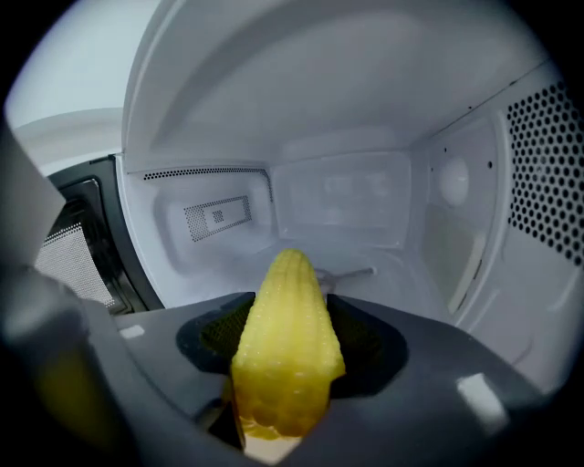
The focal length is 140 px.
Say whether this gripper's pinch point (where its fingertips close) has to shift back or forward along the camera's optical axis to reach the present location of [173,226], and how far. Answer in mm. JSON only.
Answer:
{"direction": "forward", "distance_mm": 46}

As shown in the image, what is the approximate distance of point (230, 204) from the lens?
25.3cm

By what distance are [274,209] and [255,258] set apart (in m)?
0.14

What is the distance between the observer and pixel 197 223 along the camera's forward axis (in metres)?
0.20

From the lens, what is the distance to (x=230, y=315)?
63 millimetres

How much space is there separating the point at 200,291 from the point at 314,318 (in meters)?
0.18

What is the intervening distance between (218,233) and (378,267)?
27.3 centimetres

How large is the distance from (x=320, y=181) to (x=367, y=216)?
0.12 m

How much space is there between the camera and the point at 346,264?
0.20m

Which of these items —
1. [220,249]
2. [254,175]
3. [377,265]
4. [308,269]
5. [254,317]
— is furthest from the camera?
[254,175]

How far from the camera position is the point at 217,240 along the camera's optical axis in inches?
9.02

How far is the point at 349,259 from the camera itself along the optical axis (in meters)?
0.22

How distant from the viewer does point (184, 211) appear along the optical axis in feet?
0.56

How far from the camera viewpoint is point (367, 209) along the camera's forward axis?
0.802 ft

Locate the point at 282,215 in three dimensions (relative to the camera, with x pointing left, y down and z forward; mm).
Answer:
(27, -35, 342)

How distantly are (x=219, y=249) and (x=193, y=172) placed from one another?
134 millimetres

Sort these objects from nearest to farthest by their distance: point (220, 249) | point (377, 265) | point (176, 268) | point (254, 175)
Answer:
point (176, 268)
point (377, 265)
point (220, 249)
point (254, 175)

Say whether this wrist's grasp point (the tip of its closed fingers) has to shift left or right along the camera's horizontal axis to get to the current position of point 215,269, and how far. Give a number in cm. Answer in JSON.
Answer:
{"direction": "left", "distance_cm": 12.2}

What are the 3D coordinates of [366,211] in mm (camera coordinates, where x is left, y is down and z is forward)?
(-141, -36, 246)

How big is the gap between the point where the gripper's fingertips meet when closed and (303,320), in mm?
40

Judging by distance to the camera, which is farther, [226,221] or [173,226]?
[226,221]

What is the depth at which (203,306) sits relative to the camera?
0.203 ft

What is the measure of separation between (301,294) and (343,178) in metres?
0.24

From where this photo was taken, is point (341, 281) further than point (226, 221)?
No

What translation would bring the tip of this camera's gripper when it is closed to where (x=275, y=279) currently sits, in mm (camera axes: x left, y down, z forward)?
(7, -16, -7)

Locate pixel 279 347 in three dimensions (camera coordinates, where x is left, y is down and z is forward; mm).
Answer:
(7, 58, 56)

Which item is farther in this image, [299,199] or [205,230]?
[299,199]
